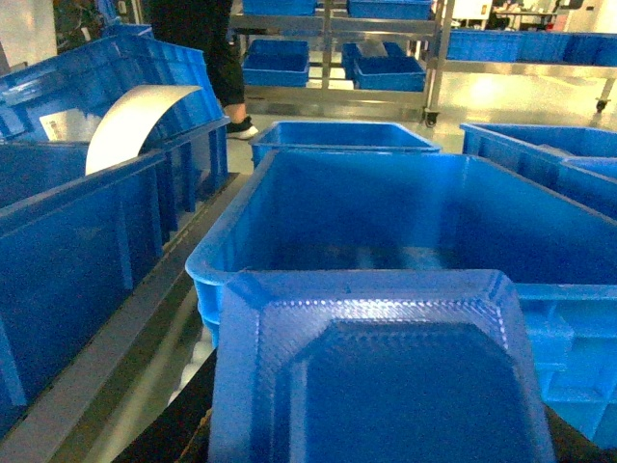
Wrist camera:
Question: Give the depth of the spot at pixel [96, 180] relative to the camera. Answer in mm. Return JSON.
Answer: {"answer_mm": 394}

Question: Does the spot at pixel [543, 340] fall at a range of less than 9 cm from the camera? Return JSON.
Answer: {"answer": false}

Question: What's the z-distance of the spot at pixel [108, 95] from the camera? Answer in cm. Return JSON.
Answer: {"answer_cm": 59}

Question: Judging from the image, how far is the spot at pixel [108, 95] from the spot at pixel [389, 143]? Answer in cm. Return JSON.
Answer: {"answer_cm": 63}

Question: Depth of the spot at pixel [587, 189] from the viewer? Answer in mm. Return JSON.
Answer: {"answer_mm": 502}

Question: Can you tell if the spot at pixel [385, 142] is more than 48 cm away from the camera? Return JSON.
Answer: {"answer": true}

